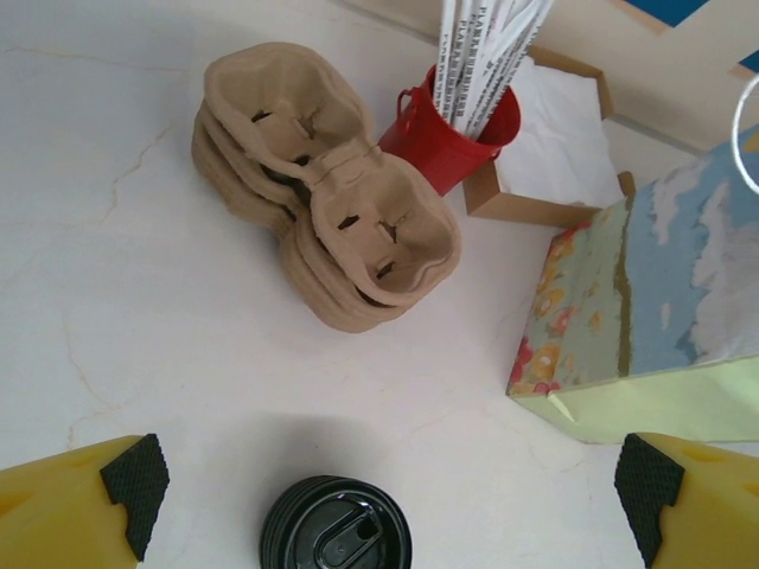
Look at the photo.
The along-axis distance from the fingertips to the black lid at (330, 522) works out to 5.6 in.
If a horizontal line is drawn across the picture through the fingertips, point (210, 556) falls below it.
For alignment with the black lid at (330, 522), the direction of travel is left.
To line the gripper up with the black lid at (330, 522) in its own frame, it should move 1.4 in to the left and 8.2 in down.
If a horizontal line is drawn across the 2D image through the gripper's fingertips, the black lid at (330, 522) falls below it.
